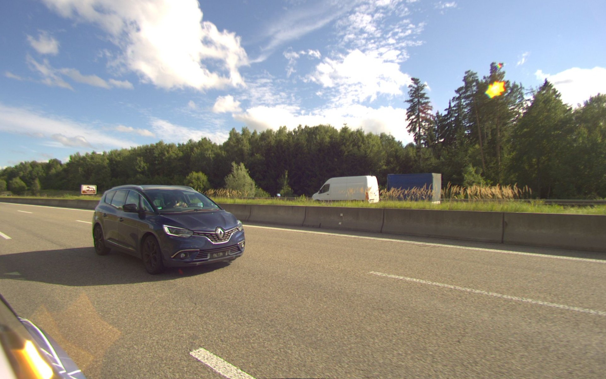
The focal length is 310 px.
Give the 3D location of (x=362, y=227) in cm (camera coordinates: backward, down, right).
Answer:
(-1118, 136, 229)

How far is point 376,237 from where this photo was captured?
9.84 m

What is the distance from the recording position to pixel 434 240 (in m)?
9.12

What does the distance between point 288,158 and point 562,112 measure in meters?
50.6

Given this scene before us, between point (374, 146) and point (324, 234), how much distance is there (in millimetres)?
62371

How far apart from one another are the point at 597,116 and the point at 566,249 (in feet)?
173

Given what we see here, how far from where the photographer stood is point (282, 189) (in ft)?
244

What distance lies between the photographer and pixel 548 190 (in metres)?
52.4

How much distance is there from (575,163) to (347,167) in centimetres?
3565

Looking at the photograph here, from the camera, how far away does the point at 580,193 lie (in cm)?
4162

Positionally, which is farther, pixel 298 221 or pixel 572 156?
pixel 572 156

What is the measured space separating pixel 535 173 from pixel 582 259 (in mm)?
58010

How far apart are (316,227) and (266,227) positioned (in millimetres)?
2143

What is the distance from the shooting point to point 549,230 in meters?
7.87

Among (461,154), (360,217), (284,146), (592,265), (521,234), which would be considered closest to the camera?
(592,265)

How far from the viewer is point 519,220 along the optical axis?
27.2 feet

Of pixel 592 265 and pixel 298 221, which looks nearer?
pixel 592 265

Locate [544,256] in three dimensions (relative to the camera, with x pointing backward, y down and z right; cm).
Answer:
(-680, 143, 532)

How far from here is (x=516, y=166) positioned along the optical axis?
50507mm

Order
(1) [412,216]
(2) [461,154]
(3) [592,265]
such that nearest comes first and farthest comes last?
(3) [592,265] < (1) [412,216] < (2) [461,154]

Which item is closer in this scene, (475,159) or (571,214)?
(571,214)

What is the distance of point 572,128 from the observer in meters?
45.1

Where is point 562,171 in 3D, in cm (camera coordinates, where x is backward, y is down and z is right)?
(-4016, -218, 3367)
